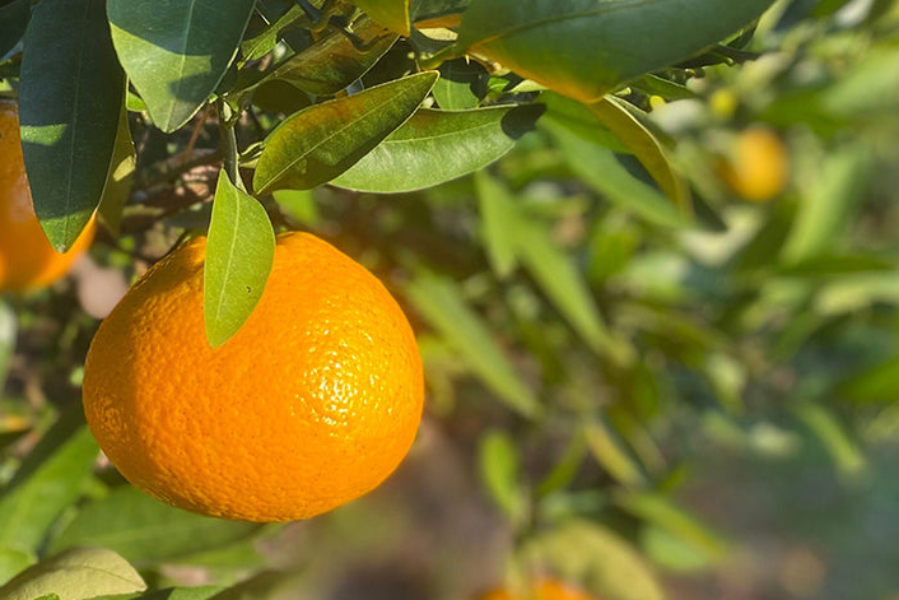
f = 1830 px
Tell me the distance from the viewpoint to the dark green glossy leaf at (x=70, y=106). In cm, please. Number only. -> 39.6
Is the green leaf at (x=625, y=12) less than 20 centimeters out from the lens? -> no
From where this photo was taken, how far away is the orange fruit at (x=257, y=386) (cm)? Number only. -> 40.2
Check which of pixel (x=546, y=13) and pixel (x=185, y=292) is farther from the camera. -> pixel (x=185, y=292)
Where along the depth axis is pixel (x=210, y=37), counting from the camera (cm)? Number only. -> 36.4
